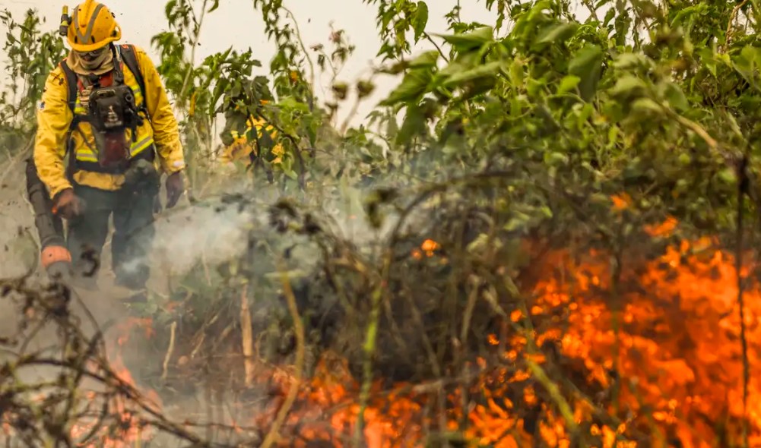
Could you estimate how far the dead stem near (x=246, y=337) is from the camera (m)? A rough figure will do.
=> About 4.4 meters
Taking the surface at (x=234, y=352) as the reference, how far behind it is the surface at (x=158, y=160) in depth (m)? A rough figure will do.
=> About 1.9 meters
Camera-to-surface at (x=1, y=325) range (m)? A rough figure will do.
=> About 4.8 meters
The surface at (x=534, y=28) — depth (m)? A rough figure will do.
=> About 4.3 meters
